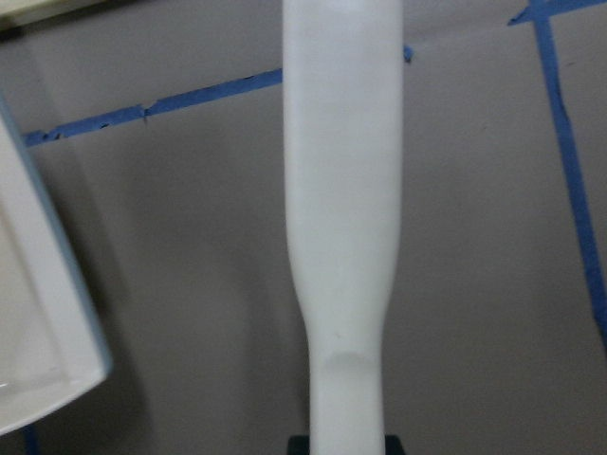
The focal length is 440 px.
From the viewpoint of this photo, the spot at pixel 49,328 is 0.27m away.
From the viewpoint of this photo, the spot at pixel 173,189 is 0.31m away.
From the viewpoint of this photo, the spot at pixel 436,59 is 0.29m away.
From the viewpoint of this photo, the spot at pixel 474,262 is 0.28m away.
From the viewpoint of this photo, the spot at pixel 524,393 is 0.28m away.
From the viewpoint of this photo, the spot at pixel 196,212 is 0.31m away.
